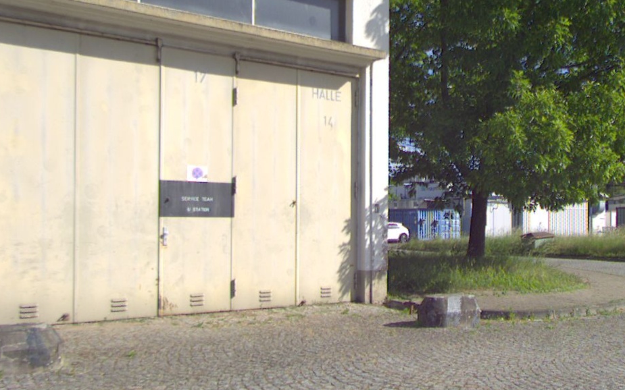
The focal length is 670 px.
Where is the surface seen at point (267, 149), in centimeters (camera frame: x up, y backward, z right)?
(64, -1003, -67)

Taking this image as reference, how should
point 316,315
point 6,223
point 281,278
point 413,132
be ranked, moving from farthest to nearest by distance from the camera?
point 413,132
point 281,278
point 316,315
point 6,223

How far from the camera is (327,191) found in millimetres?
10565

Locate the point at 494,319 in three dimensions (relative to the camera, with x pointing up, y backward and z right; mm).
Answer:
(-1788, -9811, 2715)

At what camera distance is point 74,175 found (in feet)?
28.2

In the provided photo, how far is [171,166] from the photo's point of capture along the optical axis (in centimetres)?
924

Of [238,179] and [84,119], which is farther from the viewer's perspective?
[238,179]

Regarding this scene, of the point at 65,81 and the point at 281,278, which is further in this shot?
the point at 281,278

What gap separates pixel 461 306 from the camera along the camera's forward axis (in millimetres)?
8740

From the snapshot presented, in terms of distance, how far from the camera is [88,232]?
8630mm

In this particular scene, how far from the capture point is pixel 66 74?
854 centimetres

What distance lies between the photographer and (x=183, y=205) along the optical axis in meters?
9.30

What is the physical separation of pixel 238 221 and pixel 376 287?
8.50 ft

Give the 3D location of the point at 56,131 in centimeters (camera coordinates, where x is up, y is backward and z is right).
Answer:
(75, -848, -314)

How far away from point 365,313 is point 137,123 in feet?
13.3

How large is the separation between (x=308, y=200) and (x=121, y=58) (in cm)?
335

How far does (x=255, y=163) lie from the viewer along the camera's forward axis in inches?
390

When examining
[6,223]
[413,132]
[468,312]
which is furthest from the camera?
[413,132]

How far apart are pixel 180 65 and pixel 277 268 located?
312 centimetres

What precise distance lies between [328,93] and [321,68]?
0.39 m

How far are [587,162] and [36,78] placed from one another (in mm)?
8870

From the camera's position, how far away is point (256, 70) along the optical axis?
9.95 m

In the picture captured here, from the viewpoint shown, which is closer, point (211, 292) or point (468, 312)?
point (468, 312)
